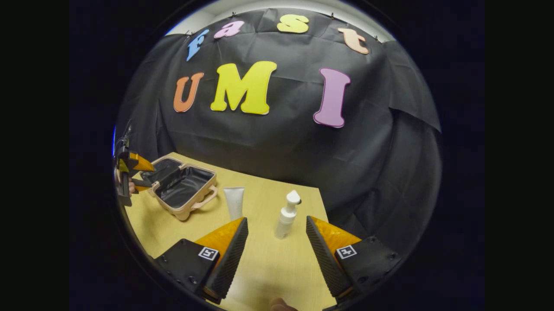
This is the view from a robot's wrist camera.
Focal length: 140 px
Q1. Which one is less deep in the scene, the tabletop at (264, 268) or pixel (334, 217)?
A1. tabletop at (264, 268)

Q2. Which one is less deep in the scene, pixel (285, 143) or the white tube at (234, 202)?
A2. white tube at (234, 202)

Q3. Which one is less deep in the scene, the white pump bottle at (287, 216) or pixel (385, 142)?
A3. white pump bottle at (287, 216)

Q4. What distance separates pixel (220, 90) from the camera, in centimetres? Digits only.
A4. 63.8

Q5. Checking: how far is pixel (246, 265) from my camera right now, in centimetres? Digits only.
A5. 31.2

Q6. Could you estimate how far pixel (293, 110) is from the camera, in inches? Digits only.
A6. 25.0

